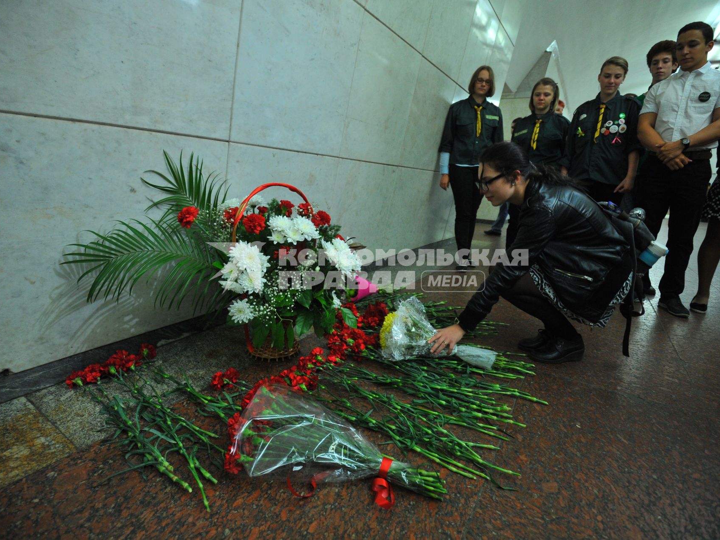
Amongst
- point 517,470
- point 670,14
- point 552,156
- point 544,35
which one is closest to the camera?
point 517,470

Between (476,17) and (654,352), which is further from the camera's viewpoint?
(476,17)

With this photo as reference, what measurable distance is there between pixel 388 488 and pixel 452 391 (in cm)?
60

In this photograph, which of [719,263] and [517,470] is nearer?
[517,470]

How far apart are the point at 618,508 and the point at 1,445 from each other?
69.5 inches

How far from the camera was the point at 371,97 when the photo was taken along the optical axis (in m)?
2.79

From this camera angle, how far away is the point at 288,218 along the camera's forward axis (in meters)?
1.51

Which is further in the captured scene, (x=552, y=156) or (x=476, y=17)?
(x=476, y=17)

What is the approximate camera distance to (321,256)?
1.56 m

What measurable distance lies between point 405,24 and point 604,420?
9.50 ft

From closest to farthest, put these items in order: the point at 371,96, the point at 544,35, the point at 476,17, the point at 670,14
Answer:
1. the point at 371,96
2. the point at 476,17
3. the point at 544,35
4. the point at 670,14

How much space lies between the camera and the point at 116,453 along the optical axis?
3.70 ft

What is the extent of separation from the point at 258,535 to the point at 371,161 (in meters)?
2.60

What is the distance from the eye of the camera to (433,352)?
168 centimetres

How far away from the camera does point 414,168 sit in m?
3.75

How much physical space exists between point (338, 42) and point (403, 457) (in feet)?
7.49

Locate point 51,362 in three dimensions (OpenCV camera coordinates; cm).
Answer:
(-114, 34, 145)

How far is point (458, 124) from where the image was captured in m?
3.68

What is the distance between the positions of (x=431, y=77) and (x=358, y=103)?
1241mm

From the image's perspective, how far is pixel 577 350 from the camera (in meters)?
1.99

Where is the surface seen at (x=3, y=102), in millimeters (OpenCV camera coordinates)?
(-1053, -494, 1163)

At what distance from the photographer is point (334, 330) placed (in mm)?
1895

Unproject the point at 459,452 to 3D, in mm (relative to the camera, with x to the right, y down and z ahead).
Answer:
(315, 576, 1220)
